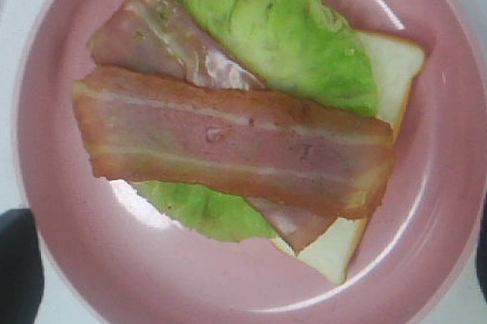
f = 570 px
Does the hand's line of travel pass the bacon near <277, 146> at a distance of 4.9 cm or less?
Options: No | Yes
Yes
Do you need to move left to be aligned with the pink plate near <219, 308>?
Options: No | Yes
Yes
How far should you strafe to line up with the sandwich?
left: 0.3 cm
